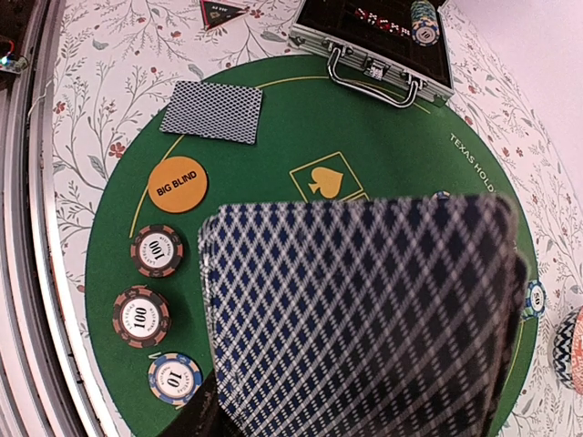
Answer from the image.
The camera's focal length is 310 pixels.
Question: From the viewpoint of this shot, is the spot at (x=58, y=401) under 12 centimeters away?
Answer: no

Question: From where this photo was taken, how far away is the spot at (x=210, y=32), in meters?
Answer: roughly 0.301 meters

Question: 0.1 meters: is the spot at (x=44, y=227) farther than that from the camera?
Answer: yes

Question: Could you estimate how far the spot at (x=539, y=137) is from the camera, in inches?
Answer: roughly 15.8 inches

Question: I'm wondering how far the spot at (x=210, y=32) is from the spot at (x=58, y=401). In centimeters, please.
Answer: roughly 39.5 centimeters

